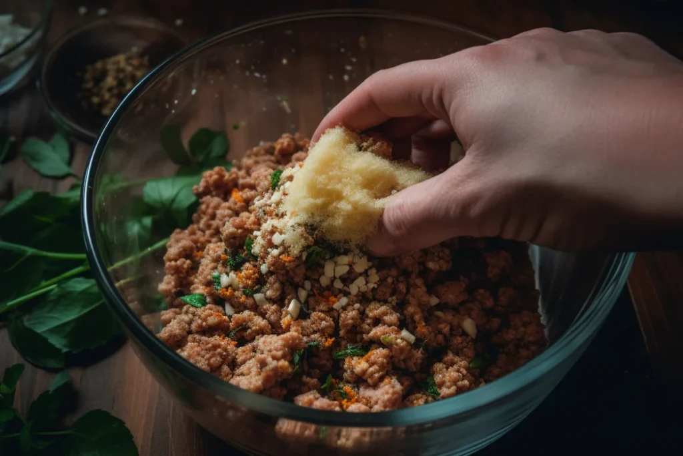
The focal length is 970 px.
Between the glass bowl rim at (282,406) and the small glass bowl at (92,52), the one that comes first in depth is the glass bowl rim.
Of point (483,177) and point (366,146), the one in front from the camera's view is point (483,177).
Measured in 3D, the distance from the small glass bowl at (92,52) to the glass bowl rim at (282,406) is 404 mm.
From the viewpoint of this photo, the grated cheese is 498 mm away.
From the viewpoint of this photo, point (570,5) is 710 mm away.
